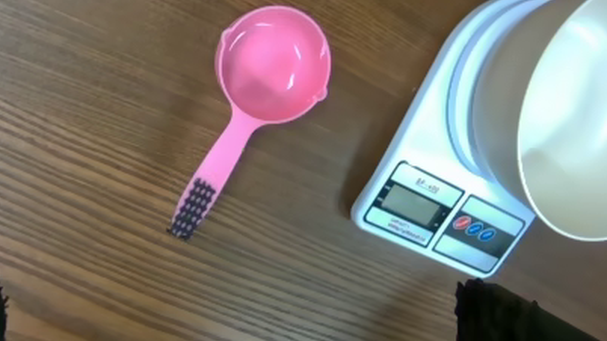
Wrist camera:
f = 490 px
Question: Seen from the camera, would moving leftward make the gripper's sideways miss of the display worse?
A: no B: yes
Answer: B

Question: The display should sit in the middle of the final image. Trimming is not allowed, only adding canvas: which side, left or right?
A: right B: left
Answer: A

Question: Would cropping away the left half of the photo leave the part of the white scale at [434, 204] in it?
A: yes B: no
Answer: A

